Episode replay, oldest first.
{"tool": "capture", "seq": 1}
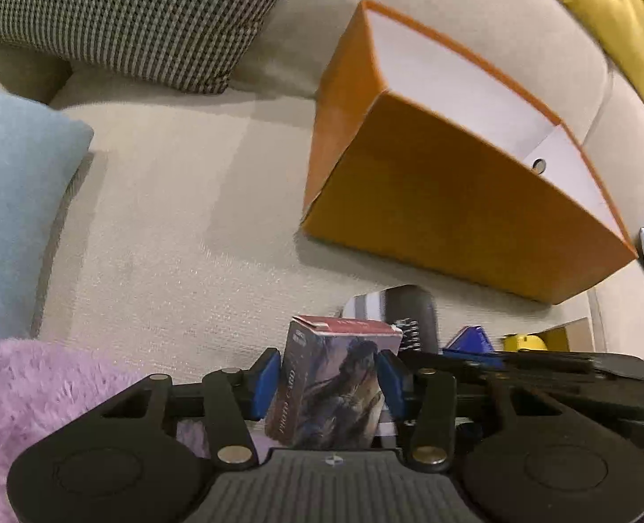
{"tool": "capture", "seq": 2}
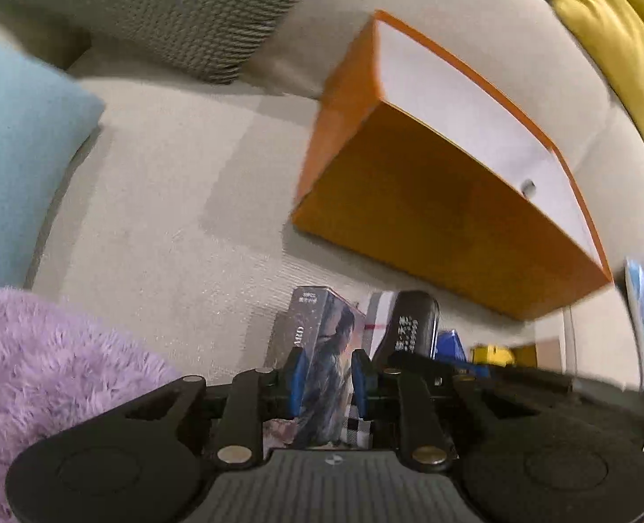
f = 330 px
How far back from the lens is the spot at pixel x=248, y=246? It's roughly 0.229 meters from the lens.
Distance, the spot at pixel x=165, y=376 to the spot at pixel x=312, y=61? Approximately 0.341 meters.
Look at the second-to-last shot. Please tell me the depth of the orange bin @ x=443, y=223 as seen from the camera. 0.214 meters or so.
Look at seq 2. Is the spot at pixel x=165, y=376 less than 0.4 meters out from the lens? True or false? true
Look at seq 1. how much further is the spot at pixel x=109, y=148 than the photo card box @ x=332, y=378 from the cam By about 0.086 meters.
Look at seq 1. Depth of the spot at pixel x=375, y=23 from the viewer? The depth is 0.271 meters.
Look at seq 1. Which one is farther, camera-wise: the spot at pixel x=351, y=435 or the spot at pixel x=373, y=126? The spot at pixel x=373, y=126 is more distant.
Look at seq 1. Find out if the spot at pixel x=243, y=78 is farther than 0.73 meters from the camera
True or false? false
